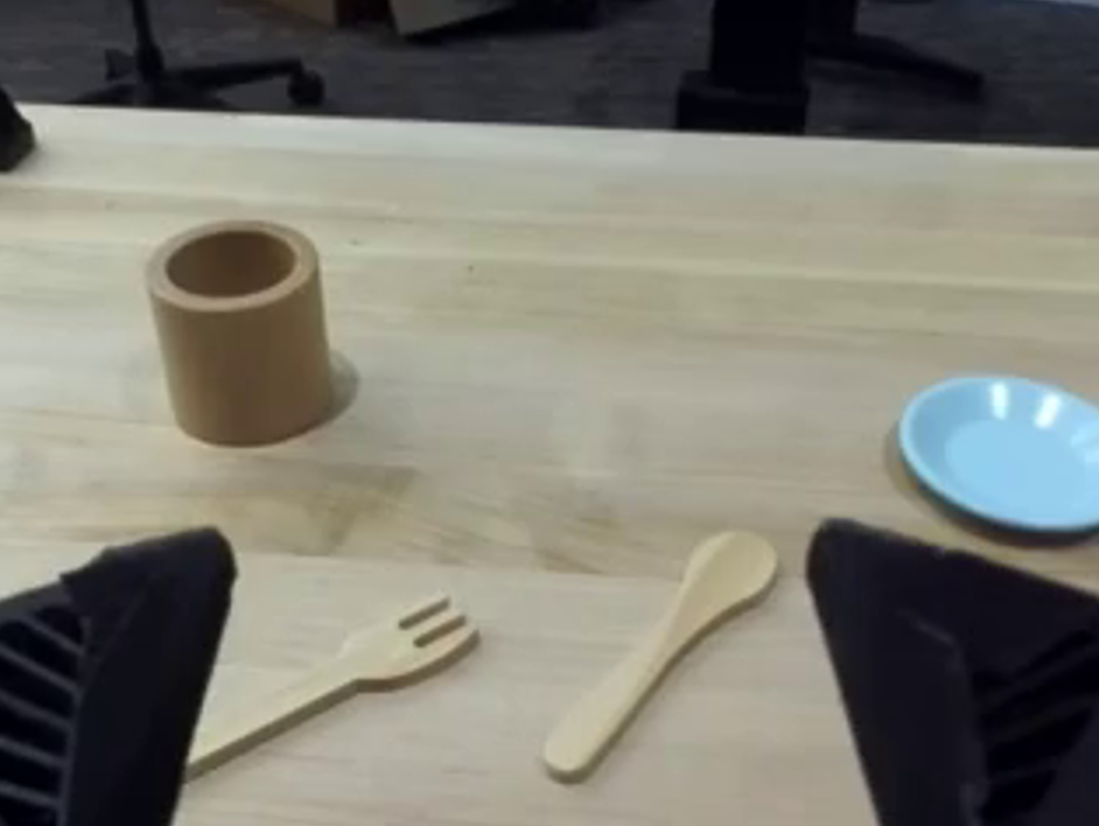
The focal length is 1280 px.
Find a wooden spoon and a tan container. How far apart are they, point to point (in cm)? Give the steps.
Wooden spoon: pixel (733, 561), depth ≈ 40.5 cm
Tan container: pixel (236, 299), depth ≈ 45.3 cm
Gap across the image ≈ 19.0 cm
Depth gap = 45.3 − 40.5 = 4.8 cm
Straight-line distance = √(gap across the image² + depth gap²) = √(19.0² + 4.8²) = 19.6 cm
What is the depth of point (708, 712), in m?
0.360
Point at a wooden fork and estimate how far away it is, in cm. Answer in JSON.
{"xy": [414, 645], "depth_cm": 37.6}
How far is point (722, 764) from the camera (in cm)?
34.7
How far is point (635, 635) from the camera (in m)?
0.383
